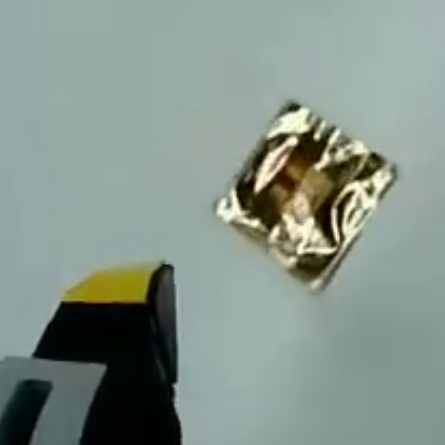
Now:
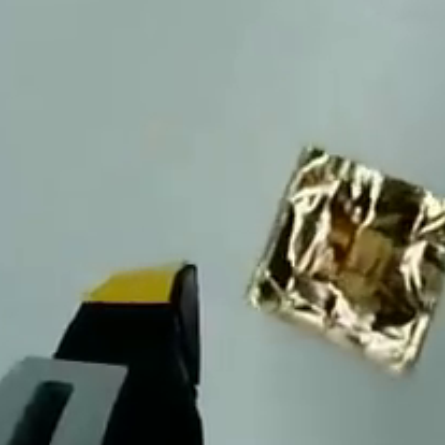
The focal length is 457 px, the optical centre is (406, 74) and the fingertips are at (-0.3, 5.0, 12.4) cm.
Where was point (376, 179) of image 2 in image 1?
[334, 133]
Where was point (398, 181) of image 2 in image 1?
[349, 138]
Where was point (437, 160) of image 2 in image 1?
[382, 127]
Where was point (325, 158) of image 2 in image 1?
[300, 111]
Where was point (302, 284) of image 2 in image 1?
[257, 204]
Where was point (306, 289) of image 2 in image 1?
[259, 208]
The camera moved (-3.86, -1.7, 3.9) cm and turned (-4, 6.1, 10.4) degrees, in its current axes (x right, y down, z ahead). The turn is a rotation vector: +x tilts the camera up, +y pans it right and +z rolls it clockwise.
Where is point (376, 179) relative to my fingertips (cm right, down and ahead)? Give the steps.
In image 1: (334, 133)
Lens distortion: small
Without the rotation = (334, 133) rotated by (4, -6.1, -10.4) degrees = (293, 118)
Parallax in x = 293 - 376 = -83 px
Pixels from centre = 293 - 406 = -113 px
Depth = (focal length * move right - pixels from centre * move ahead) / parallax = (457 * (-3.86) - (-113) * 3.9) / (-83) = (-1764.02 - (-440.7)) / (-83) = -1323.32 / (-83) = 15.9 cm
Right of the camera = (x - centre x) * depth / focal length = (376 - 406) * 15.9 / 457 = -1.0 cm
Down from the camera = (y - centre y) * depth / focal length = (179 - 74) * 15.9 / 457 = 3.7 cm
From the fingertips = (right, down, depth) - fingertips = (-1.0, 3.7, 15.9) - (-0.3, 5.0, 12.4) = (-0.7, -1.3, 3.5) cm
Would closing now pinch that exact spot? no
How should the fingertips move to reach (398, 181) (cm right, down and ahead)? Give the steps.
In image 1: (349, 138)
Lens distortion: small
Without the rotation = (349, 138) rotated by (4, -6.1, -10.4) degrees = (309, 120)
Parallax in x = 309 - 398 = -89 px
Pixels from centre = 309 - 406 = -97 px
Depth = (focal length * move right - pixels from centre * move ahead) / parallax = (457 * (-3.86) - (-97) * 3.9) / (-89) = (-1764.02 - (-378.3)) / (-89) = -1385.72 / (-89) = 15.6 cm
Right of the camera = (x - centre x) * depth / focal length = (398 - 406) * 15.6 / 457 = -0.3 cm
Down from the camera = (y - centre y) * depth / focal length = (181 - 74) * 15.6 / 457 = 3.7 cm
From the fingertips = (right, down, depth) - fingertips = (-0.3, 3.7, 15.6) - (-0.3, 5.0, 12.4) = (0.0, -1.3, 3.2) cm
Would closing now pinch that exact spot? no
